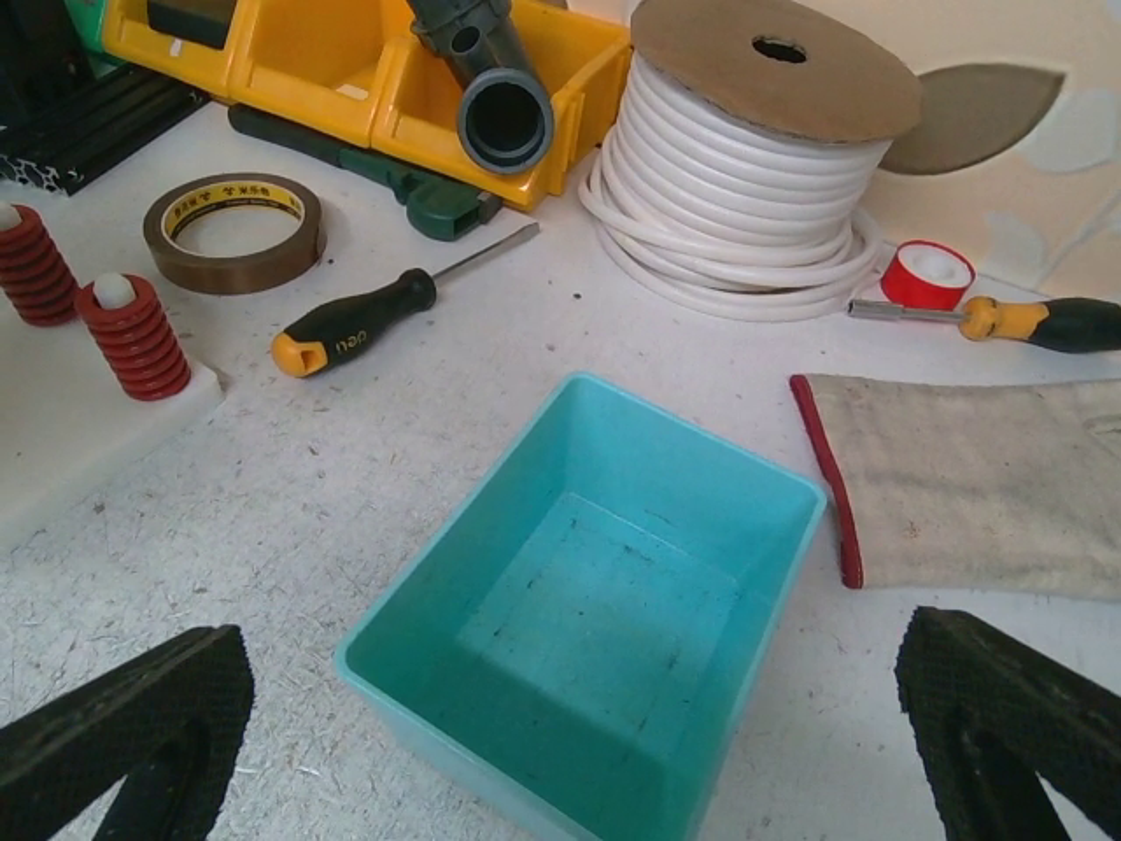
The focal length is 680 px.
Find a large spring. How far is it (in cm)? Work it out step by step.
Location: (118, 305)
Endpoints: (103, 275), (164, 397)
Size in the image = sqrt((164 - 103)**2 + (397 - 275)**2) = 136 px
Actual size ~ 6.1 cm
Distance from the camera = focal length * actual size / size in the image = 680 * 6.1 / 136 = 30.5 cm
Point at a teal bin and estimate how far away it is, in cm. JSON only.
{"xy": [566, 649], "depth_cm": 26.9}
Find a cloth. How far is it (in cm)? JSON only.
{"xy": [987, 489], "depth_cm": 32.2}
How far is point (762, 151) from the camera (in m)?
0.354
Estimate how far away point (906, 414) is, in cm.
36.1
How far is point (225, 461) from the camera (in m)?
0.312
